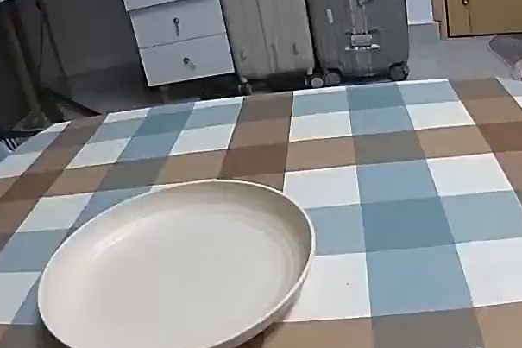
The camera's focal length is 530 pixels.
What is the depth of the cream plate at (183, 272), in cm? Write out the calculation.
Actual size: about 19.6 cm
Opposite edges: (44, 323), (311, 227)
Size in the image = sqrt((311 - 44)^2 + (323 - 227)^2) = 284 px
Distance from the camera = focal length * actual size / size in the image = 530 * 19.6 / 284 = 36.6 cm
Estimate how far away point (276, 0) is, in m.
1.77
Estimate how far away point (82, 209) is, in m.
0.51
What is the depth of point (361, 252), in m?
0.37
